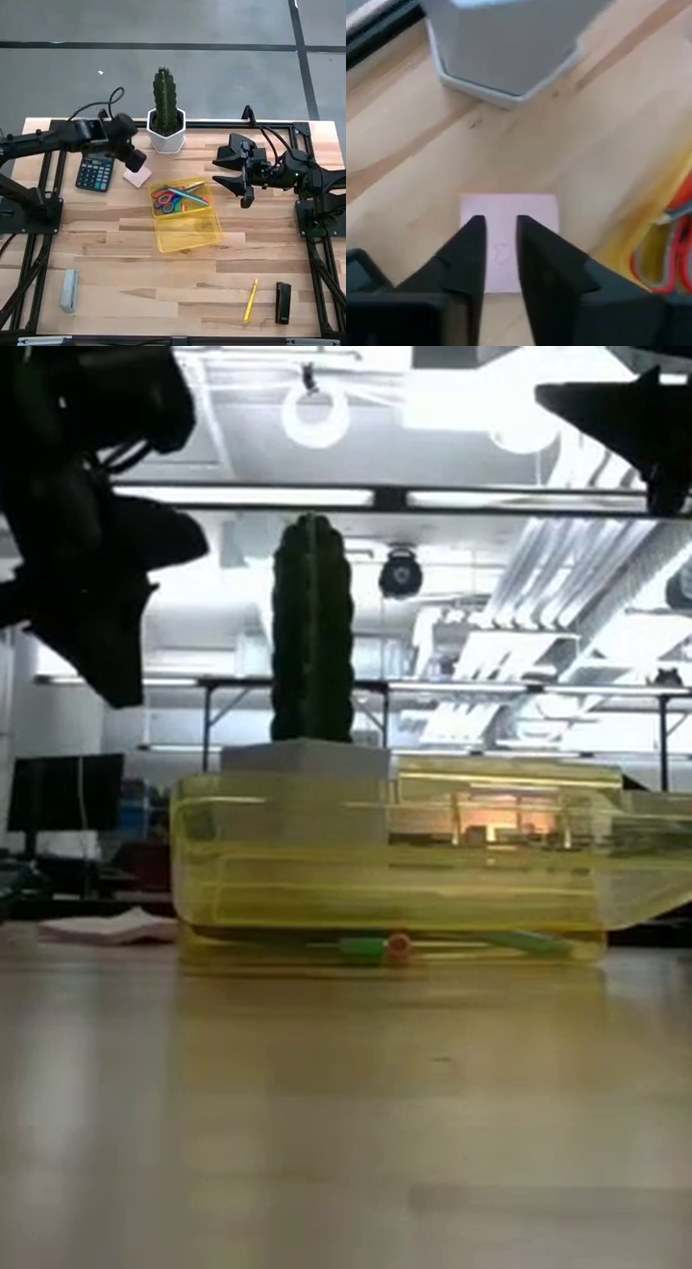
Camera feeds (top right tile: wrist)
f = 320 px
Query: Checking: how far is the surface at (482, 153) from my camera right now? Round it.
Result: approx. 26 centimetres
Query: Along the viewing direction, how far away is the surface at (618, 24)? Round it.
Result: approx. 30 centimetres
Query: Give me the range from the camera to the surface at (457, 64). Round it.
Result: approx. 21 centimetres
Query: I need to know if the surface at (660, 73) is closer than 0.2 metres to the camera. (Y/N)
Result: N
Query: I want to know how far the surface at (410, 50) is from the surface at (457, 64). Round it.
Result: approx. 8 centimetres
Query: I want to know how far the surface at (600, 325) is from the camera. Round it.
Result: approx. 5 centimetres
